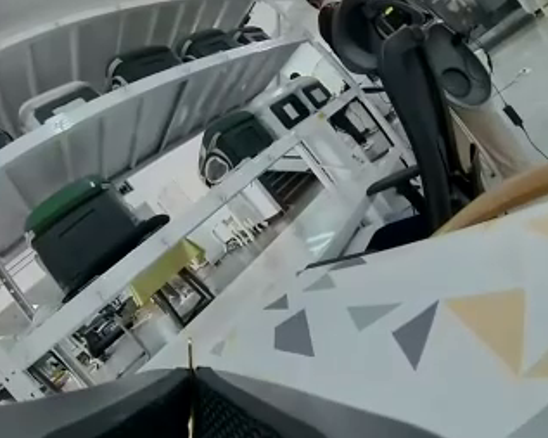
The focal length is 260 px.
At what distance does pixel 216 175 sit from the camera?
1.106 meters

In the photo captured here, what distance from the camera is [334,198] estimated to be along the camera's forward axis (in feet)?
5.006

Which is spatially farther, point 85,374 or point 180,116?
point 180,116

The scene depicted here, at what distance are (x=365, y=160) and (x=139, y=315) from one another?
3.000 meters

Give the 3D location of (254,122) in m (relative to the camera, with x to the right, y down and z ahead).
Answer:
(-0.073, -0.432, 1.151)

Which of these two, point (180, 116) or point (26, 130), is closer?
point (26, 130)

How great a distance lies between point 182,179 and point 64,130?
401.6 centimetres

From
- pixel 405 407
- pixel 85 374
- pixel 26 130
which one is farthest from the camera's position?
pixel 85 374

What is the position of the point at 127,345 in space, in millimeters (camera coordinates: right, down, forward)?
(-1726, 1558, 2608)

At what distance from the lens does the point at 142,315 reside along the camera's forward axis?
286.1 centimetres

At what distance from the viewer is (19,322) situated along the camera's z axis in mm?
3754

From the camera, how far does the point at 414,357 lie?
0.730ft

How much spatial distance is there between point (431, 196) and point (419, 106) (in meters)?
0.181

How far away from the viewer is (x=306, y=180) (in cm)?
471.4

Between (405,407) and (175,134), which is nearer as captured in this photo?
(405,407)

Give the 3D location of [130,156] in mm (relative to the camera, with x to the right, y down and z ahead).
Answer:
(-675, -317, 1119)

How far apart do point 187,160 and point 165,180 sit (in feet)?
1.902

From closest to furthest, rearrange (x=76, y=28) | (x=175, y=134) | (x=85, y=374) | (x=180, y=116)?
(x=76, y=28) < (x=85, y=374) < (x=180, y=116) < (x=175, y=134)

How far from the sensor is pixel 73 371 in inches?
29.35

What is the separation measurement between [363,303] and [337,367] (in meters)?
0.100

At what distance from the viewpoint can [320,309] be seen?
1.300 ft

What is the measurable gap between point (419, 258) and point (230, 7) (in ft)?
5.624

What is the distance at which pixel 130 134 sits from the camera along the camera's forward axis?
0.940 meters
